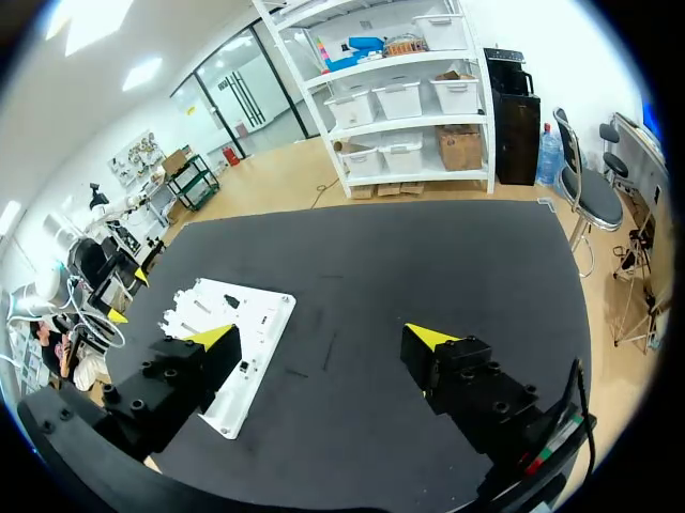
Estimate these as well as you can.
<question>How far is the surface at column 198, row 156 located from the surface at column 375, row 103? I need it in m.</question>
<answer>Roughly 2.847 m in a straight line.</answer>
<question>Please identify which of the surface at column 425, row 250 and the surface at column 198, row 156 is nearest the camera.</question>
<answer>It's the surface at column 425, row 250.</answer>
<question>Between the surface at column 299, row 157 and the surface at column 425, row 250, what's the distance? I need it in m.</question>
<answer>Estimated: 2.675 m.</answer>
